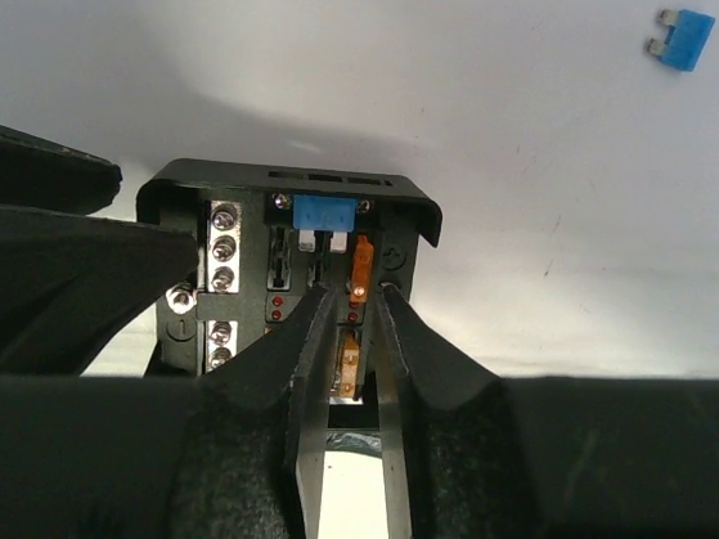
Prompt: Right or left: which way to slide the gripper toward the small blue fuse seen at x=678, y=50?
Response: Right, as far as I can tell.

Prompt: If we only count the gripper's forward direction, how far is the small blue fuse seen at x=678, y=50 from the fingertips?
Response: Approx. 81 millimeters.

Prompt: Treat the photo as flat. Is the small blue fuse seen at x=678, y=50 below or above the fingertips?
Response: In the photo, the small blue fuse seen at x=678, y=50 is above the fingertips.

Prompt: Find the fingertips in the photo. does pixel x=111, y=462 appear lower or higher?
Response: In the photo, pixel x=111, y=462 appears lower than the fingertips.

